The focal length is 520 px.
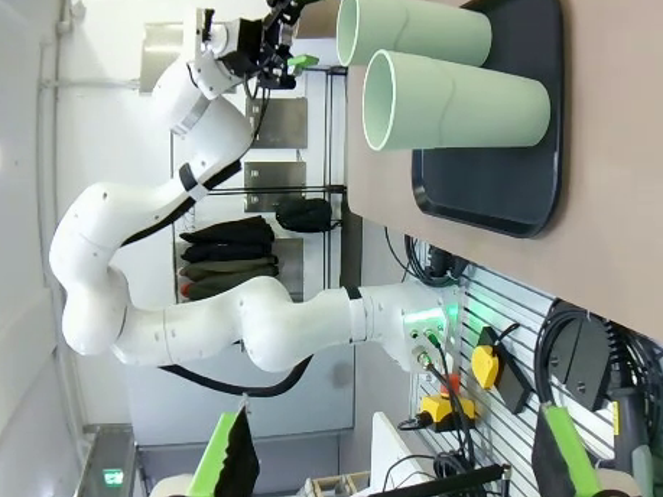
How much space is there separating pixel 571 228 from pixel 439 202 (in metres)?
0.278

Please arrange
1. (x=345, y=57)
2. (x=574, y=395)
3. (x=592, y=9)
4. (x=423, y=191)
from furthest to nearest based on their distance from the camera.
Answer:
(x=423, y=191)
(x=574, y=395)
(x=345, y=57)
(x=592, y=9)

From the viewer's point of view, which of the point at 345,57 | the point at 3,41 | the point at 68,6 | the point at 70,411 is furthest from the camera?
the point at 70,411

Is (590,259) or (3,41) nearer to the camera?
(590,259)

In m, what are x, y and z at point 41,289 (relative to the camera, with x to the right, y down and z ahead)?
(-2.322, 0.298, 3.742)

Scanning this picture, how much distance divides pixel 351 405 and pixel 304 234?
155.0 cm

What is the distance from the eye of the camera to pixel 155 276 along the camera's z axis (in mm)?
4291

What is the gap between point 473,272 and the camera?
89.2 cm

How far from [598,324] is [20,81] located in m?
3.939

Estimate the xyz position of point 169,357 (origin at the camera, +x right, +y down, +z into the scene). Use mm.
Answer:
(-309, 203, 949)

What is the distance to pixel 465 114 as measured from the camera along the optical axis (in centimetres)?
42.3

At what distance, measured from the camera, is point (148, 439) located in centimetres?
413.7

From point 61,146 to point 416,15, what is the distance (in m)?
4.253

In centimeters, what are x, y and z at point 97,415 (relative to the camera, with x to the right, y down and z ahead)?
(-221.1, 151.5, 440.0)

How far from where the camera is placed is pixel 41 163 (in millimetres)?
3753

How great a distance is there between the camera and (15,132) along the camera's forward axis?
3.199 m

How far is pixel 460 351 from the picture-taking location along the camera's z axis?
936 mm

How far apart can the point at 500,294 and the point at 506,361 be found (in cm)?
11.0

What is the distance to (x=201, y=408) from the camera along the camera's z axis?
13.638ft

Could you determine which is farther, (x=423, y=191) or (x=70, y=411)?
(x=70, y=411)

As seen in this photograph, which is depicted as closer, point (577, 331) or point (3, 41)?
point (577, 331)

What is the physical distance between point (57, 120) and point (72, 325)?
379.5 cm

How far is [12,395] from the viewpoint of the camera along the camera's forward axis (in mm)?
2833
